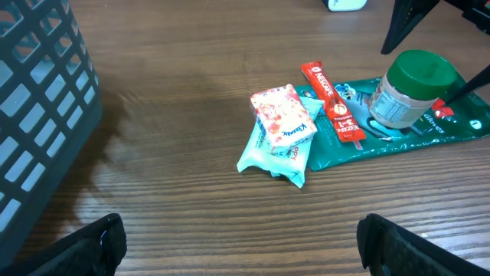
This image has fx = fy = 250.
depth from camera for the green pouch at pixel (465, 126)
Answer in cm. 34.5 cm.
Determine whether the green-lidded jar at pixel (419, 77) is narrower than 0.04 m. No.
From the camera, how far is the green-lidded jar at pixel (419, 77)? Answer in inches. 10.9 in.
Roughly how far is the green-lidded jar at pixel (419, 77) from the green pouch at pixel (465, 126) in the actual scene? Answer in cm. 14.2 cm.
